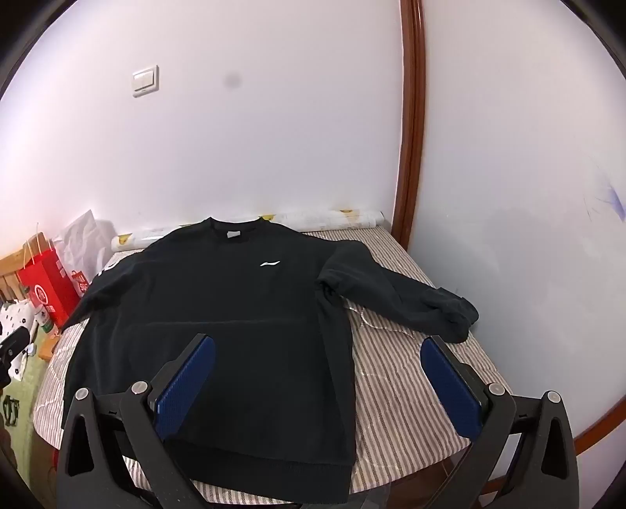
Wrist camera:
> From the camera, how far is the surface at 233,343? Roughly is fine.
14 in
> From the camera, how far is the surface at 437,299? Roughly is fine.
17 in
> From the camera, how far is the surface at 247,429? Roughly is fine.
10 in
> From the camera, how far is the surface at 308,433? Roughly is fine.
10 in
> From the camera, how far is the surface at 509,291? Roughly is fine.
17 in
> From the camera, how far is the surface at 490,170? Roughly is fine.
17 in
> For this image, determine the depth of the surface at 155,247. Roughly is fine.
23 in
